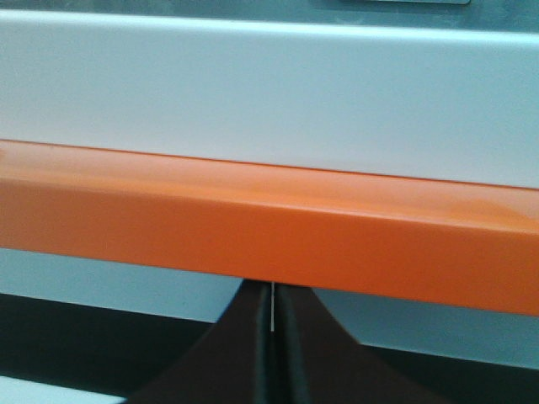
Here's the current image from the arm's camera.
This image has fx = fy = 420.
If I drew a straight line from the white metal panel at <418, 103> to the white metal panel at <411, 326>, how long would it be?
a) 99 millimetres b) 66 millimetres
a) 99 millimetres
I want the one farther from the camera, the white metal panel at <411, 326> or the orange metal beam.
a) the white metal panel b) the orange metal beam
a) the white metal panel
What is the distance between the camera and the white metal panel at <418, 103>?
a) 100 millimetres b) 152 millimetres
a) 100 millimetres
